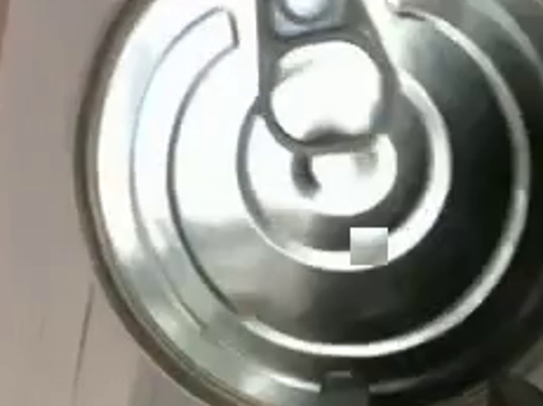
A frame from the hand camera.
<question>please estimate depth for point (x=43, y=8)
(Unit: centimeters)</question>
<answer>17.1 cm</answer>
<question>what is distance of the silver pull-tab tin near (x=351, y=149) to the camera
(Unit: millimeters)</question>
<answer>130 mm</answer>
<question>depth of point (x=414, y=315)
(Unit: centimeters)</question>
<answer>13.1 cm</answer>
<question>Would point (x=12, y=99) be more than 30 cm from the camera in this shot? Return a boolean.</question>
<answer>False</answer>
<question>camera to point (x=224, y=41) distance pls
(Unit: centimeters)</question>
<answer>13.1 cm</answer>
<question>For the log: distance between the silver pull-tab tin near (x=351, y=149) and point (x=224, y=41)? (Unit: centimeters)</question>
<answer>2.7 cm</answer>
